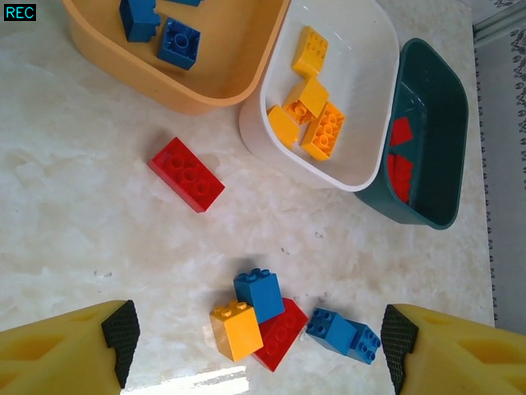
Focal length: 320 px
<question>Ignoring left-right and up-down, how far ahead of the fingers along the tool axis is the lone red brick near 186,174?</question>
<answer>About 199 mm.</answer>
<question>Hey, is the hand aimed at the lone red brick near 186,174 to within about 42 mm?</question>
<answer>No</answer>
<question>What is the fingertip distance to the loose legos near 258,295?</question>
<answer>Around 212 mm to the loose legos near 258,295.</answer>
